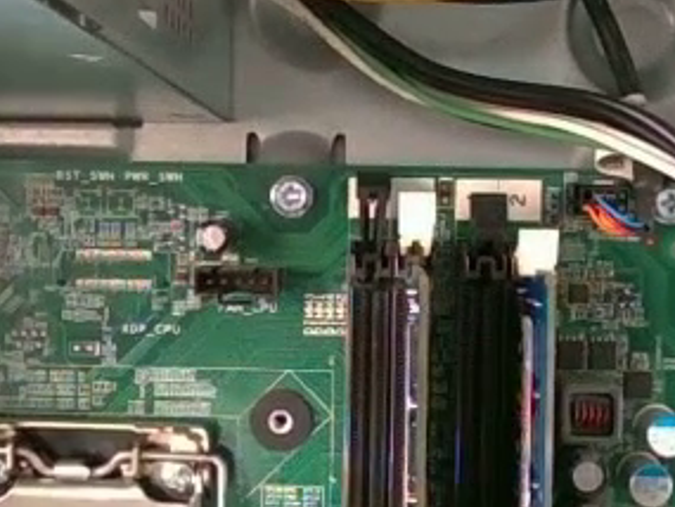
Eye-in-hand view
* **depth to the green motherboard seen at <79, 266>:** 185 mm
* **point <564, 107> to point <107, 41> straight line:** 99 mm
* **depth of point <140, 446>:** 183 mm
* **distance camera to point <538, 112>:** 177 mm
